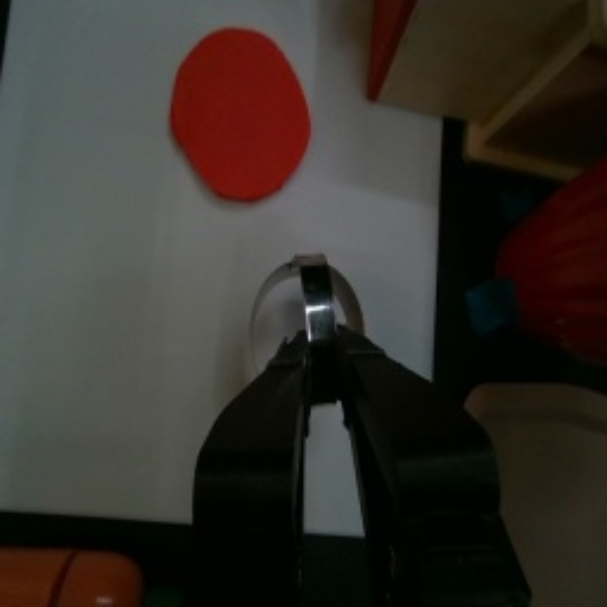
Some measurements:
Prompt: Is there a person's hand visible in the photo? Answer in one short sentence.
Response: No, there is no hand in view.

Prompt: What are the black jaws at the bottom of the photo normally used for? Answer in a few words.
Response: Gripping and holding objects

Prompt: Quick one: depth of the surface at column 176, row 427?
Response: 8.6in

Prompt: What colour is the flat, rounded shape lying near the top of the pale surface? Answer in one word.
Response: Red

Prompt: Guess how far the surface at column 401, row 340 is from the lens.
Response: 9.5in

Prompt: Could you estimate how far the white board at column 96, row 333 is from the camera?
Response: 8.5in

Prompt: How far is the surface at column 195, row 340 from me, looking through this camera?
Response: 8.8in

